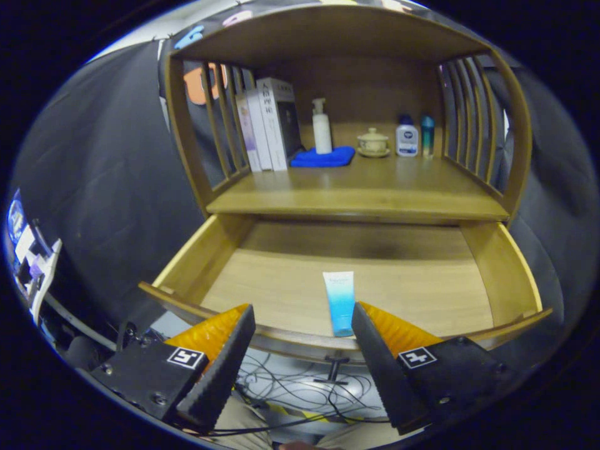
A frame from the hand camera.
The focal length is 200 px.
From this vantage point, how far off is pixel (x=292, y=134) (centimeters)? Just the number. 47.4
Range to the blue-and-white squeeze tube seen at (x=340, y=301) (centimeters)? Just the number. 27.1
Pixel (x=207, y=104) vs pixel (x=219, y=128), which is nearer the lens? pixel (x=207, y=104)
Estimate how far from the lens the pulled-open light wooden drawer seen at (x=195, y=262) is. Use centimeters. Just the number. 29.5
Estimate the camera's range to the wooden worktop seen at (x=364, y=194). Use centimeters. Just the number. 30.0
depth from camera for pixel (x=460, y=207)
Use centimeters. Just the number. 22.8
